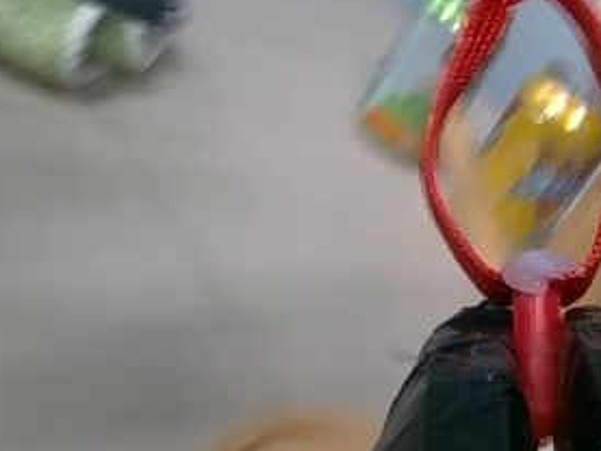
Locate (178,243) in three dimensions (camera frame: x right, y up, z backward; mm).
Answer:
(-50, -8, -378)

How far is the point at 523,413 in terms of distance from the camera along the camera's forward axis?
0.071 m

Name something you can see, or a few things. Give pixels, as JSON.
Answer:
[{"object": "red keychain", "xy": [532, 100]}]

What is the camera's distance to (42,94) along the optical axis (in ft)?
1.399

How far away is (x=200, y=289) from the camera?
0.359 m

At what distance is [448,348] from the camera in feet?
0.266

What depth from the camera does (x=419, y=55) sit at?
0.493 m

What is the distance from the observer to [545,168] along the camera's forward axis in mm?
437

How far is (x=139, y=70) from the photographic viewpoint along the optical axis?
45.8 cm

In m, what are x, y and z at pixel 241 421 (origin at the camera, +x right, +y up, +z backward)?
(-0.020, -0.071, -0.312)

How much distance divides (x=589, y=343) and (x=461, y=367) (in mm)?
13

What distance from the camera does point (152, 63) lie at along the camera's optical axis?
1.626 feet
